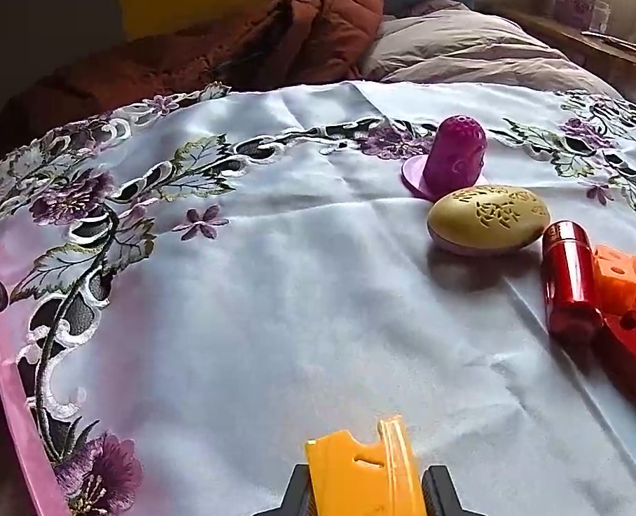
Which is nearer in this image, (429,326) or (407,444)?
(407,444)

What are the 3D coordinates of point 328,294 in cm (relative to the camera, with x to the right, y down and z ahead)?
(0.5, 1.5, 18.3)

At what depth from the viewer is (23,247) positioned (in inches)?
8.87

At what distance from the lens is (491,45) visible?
0.544m

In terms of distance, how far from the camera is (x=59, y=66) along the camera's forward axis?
720mm

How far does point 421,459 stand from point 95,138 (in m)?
0.350

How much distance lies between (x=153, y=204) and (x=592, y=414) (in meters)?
0.251

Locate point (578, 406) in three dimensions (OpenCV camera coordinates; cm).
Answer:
(10.0, 5.3, 13.6)

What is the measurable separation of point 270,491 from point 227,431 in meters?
0.027

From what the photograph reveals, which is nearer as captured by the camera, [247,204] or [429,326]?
[429,326]

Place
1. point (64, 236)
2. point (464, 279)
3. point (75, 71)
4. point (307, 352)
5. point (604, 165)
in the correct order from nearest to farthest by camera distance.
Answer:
point (307, 352)
point (464, 279)
point (64, 236)
point (604, 165)
point (75, 71)

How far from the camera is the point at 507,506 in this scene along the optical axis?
0.358 ft

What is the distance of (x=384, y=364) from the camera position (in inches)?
6.09

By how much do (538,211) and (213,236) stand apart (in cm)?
16.7

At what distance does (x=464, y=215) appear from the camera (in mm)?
191

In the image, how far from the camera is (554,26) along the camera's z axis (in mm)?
892

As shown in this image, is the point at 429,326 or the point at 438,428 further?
the point at 429,326

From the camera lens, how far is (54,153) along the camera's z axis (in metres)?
0.311

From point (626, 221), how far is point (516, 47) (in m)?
0.426

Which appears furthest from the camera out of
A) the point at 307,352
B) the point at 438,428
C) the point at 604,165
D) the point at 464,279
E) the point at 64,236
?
the point at 604,165

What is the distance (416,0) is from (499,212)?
84.5 cm

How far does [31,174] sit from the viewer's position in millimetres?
297

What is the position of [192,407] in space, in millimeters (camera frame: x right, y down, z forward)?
(-45, 51, 141)
